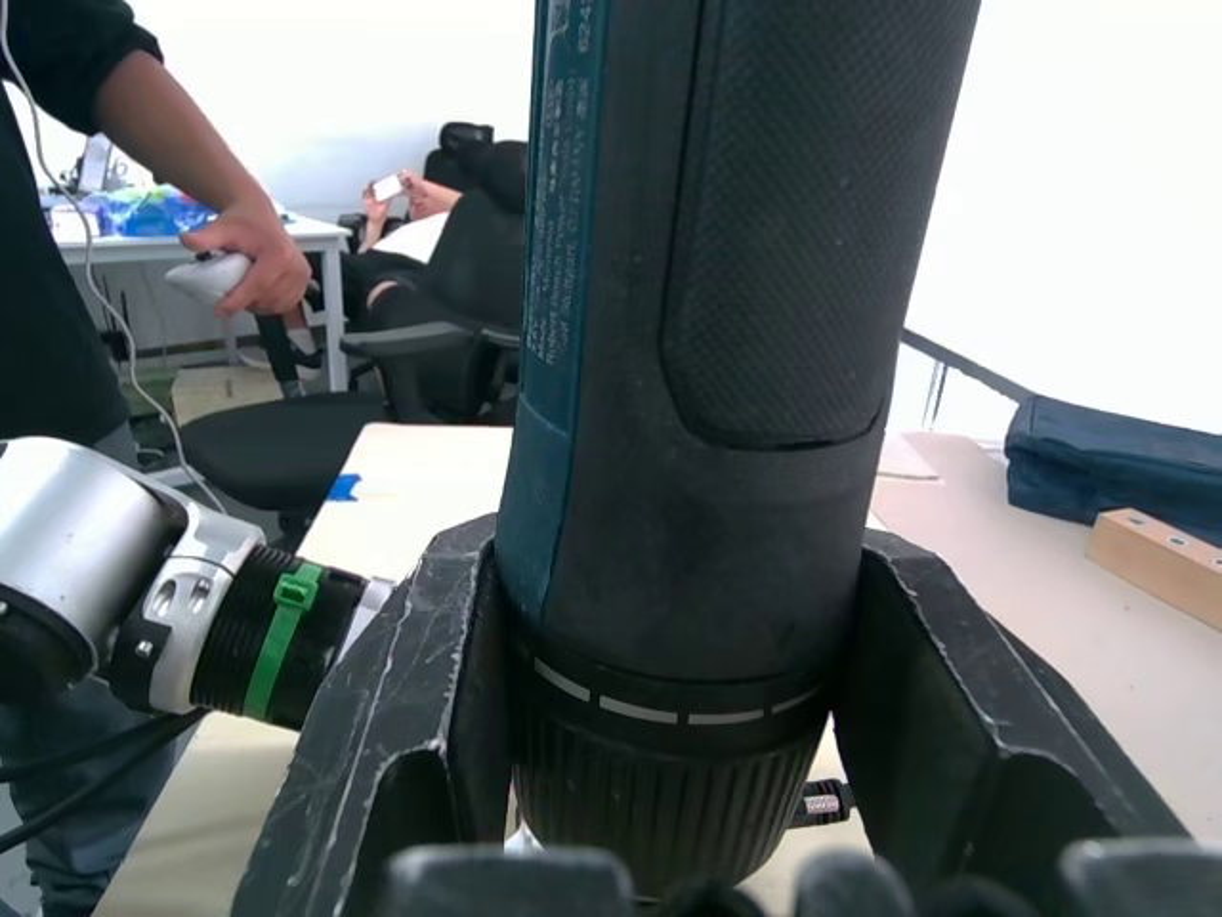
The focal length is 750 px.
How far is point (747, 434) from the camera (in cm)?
6.1
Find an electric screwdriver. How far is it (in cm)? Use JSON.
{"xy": [711, 335], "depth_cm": 5.9}
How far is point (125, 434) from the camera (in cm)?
73.1
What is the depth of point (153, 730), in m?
0.28
